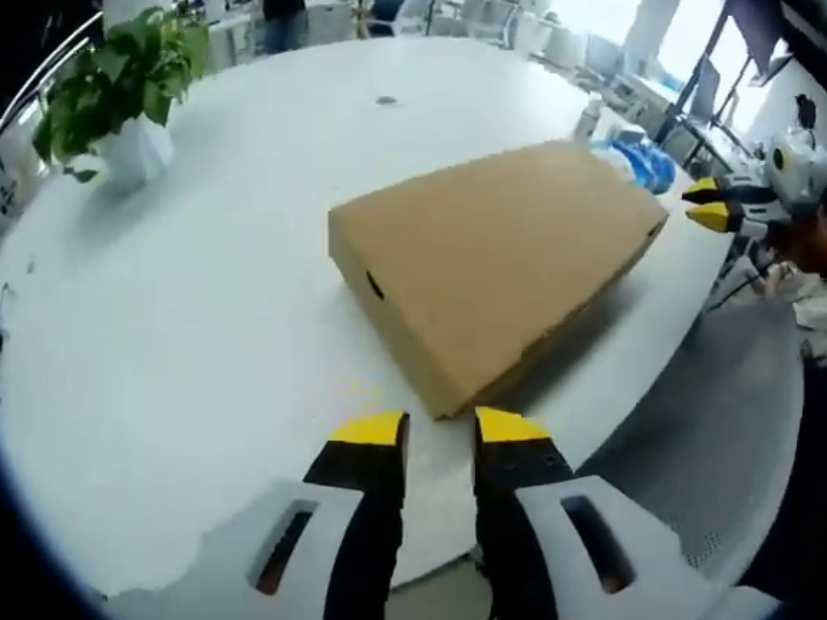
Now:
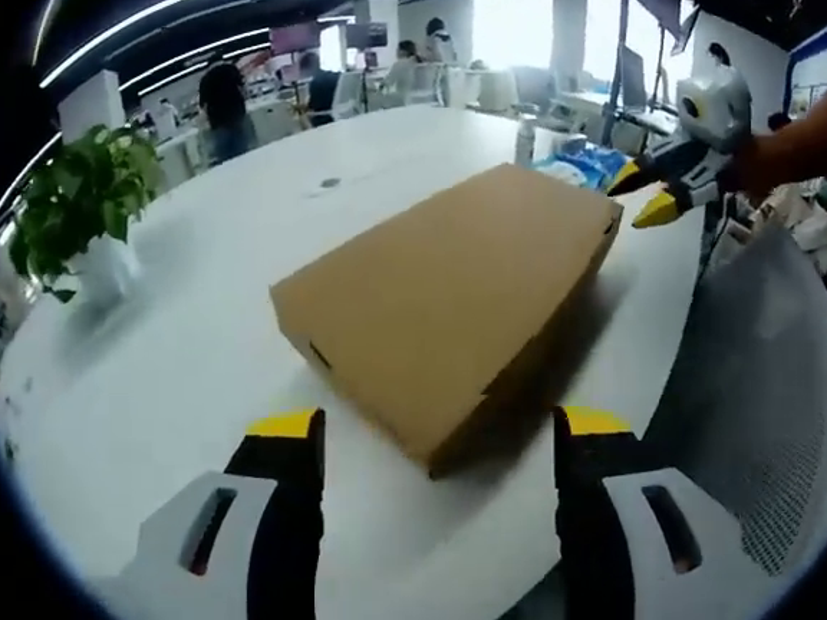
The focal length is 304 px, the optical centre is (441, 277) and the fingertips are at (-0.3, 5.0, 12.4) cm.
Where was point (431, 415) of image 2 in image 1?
[468, 370]
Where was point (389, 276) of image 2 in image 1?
[449, 229]
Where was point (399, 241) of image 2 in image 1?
[462, 196]
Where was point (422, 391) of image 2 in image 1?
[464, 348]
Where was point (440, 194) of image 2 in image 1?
[503, 155]
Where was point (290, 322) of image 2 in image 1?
[347, 248]
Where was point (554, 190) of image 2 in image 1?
[608, 186]
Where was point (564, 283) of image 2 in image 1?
[600, 275]
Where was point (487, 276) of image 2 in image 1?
[534, 256]
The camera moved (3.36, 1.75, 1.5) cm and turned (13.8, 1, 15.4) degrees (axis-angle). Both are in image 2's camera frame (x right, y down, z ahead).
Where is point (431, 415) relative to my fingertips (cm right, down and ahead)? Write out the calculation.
Match in image 1: (468, 370)
Lens distortion: small
Without the rotation = (468, 370) rotated by (-13.8, -1, -15.4) degrees = (502, 445)
Shift in x = 502 - 431 = 71 px
Pixels from centre = 502 - 441 = 61 px
Depth = (focal length * move right - pixels from centre * move ahead) / shift = (304 * 3.36 - 61 * 1.5) / 71 = (1021.44 - 91.5) / 71 = 929.94 / 71 = 13.1 cm
Right of the camera ≈ -0.4 cm
Down from the camera ≈ 6.4 cm
From the fingertips = (right, down, depth) - fingertips = (-0.4, 6.4, 13.1) - (-0.3, 5.0, 12.4) = (-0.1, 1.4, 0.7) cm
Between the fingers? maybe
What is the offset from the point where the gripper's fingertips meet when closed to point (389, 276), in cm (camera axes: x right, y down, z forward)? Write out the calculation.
Match in image 1: (449, 229)
Lens distortion: small
Without the rotation = (449, 229) rotated by (-13.8, -1, -15.4) degrees = (441, 302)
Shift in x = 441 - 389 = 52 px
Pixels from centre = 441 - 441 = 0 px
Depth = (focal length * move right - pixels from centre * move ahead) / shift = (304 * 3.36 - 0 * 1.5) / 52 = (1021.44 - 0) / 52 = 1021.44 / 52 = 19.6 cm
Right of the camera = (x - centre x) * depth / focal length = (389 - 441) * 19.6 / 304 = -3.4 cm
Down from the camera = (y - centre y) * depth / focal length = (276 - 277) * 19.6 / 304 = -0.1 cm
From the fingertips = (right, down, depth) - fingertips = (-3.4, -0.1, 19.6) - (-0.3, 5.0, 12.4) = (-3.1, -5.1, 7.2) cm
Between the fingers? no
